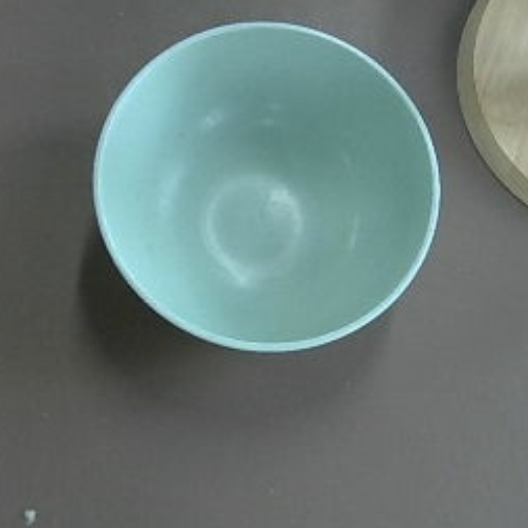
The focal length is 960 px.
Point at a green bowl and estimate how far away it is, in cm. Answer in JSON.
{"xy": [270, 168], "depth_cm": 41.8}
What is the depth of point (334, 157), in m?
0.412
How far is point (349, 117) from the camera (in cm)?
40.2
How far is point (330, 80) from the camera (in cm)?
39.8
